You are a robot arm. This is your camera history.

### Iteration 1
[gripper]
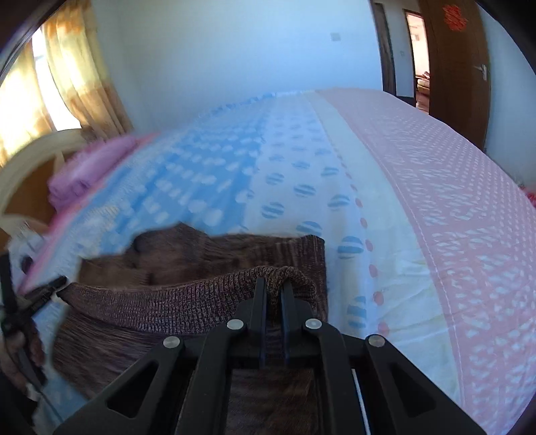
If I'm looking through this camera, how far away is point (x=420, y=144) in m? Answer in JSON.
{"estimate_m": 0.3}

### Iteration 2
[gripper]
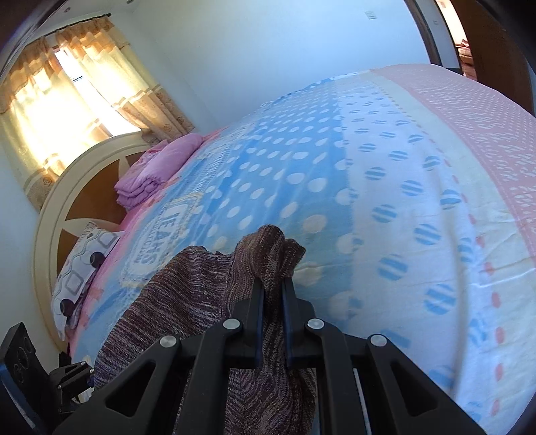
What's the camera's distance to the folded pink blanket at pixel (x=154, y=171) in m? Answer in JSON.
{"estimate_m": 0.9}
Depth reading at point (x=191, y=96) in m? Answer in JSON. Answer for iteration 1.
{"estimate_m": 1.7}
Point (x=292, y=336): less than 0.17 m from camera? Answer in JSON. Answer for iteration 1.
{"estimate": true}
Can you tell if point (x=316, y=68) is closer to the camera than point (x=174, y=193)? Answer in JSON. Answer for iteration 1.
{"estimate": false}
